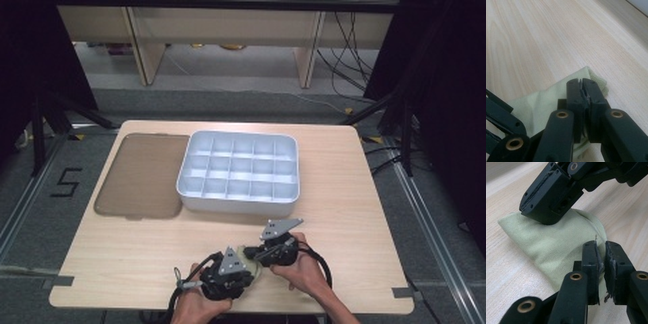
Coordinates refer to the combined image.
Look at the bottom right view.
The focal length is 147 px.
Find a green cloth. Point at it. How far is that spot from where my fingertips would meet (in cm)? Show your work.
Where the fingertips would meet: at (601, 252), depth ≈ 11.4 cm
Green cloth: at (557, 241), depth ≈ 9.4 cm
Forward = object depth − fingertip depth = 9.4 − 11.4 = -2.0 cm
Right of the fingertips ≈ -3.0 cm
Down from the fingertips ≈ -0.9 cm
Distance = √(forward² + right² + down²) = √((-2.0)² + (-3.0)² + (-0.9)²) = 3.7 cm
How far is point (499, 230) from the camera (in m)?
0.132
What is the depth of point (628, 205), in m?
0.165
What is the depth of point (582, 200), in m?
0.160
